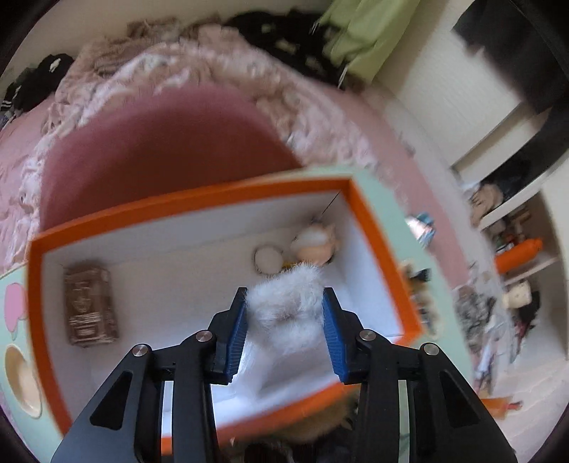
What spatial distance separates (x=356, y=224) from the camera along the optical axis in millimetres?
181

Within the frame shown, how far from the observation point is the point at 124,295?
0.389 feet

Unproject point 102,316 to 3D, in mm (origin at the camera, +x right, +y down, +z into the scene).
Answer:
(-115, 51, 99)

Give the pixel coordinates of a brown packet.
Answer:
[89,306]

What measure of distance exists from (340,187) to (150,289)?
0.175 metres

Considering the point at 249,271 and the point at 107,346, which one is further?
the point at 249,271

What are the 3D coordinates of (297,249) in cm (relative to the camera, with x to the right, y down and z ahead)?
(1.5, 0.9, 18.1)

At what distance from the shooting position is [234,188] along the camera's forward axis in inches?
5.48

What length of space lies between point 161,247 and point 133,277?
0.103 feet

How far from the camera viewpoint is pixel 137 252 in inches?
5.22

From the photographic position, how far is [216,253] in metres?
0.173

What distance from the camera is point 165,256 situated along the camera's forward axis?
149mm

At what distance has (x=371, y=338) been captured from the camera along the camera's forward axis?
6.8cm

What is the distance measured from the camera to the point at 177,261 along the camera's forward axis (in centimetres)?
15.3

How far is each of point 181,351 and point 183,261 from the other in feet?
0.339

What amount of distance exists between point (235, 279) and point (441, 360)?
0.501ft

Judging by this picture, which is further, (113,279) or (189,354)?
(113,279)

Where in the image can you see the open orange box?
[377,235]

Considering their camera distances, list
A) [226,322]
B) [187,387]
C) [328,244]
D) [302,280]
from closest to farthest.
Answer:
1. [187,387]
2. [226,322]
3. [302,280]
4. [328,244]
